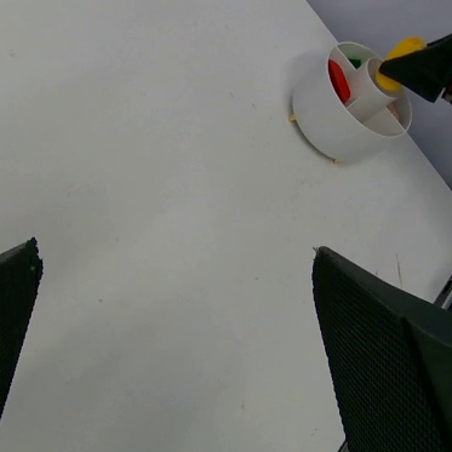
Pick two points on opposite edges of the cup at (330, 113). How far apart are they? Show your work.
Real size ≈ 11.5 cm
Endpoints: (302, 133), (377, 83)
Apparent size = √((377 − 302)² + (133 − 83)²) = 90 px
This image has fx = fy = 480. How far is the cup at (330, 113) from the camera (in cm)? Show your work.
Depth = focal length × real size ÷ apparent size = 480 × 11.5 ÷ 90 = 61.3 cm
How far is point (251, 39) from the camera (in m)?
0.702
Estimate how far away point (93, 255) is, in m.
0.464
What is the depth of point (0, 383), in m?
0.121
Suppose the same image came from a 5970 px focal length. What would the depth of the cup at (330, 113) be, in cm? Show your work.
Depth = focal length × real size ÷ apparent size = 5970 × 11.5 ÷ 90 = 762.8 cm
